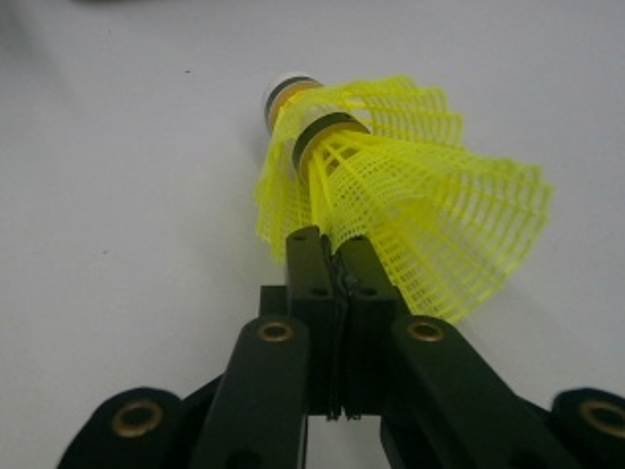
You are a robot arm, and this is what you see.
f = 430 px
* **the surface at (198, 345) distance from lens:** 123 millimeters
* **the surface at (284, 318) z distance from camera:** 72 millimeters
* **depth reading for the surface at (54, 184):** 152 millimeters
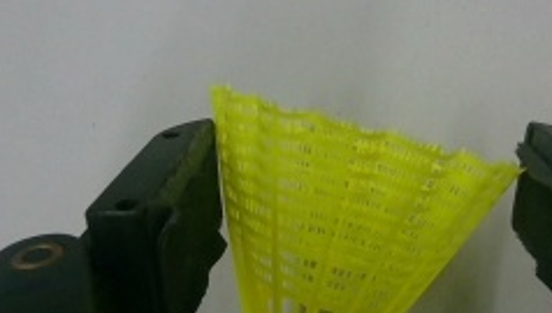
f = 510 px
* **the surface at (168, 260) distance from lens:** 77 millimeters
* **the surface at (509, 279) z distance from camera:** 118 millimeters
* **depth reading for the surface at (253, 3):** 156 millimeters
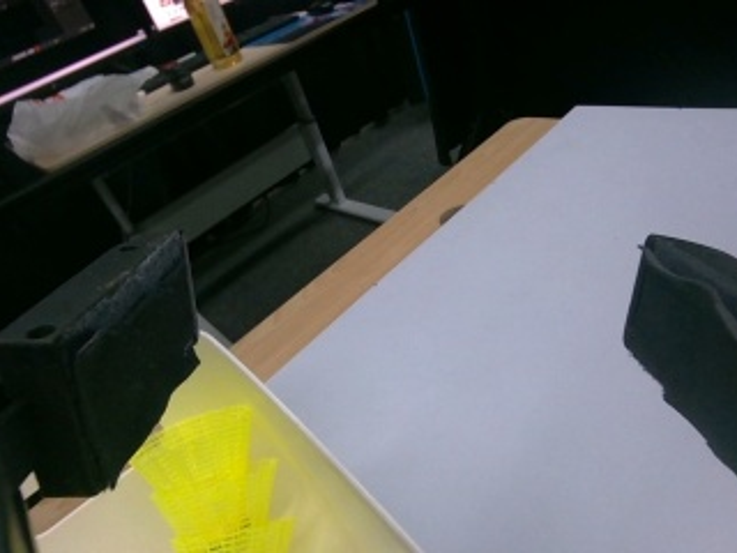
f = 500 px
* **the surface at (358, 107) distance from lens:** 2464 millimeters
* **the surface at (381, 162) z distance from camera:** 2301 millimeters
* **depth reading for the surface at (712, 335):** 74 millimeters
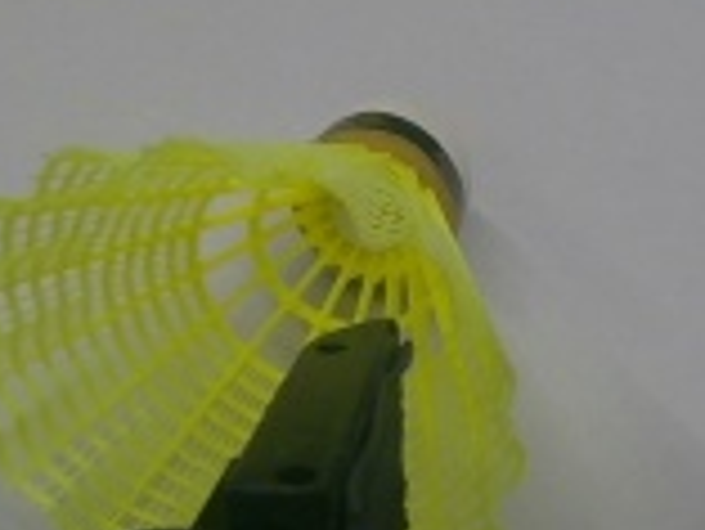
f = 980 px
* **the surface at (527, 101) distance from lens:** 199 millimeters
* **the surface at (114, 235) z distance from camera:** 124 millimeters
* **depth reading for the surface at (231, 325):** 143 millimeters
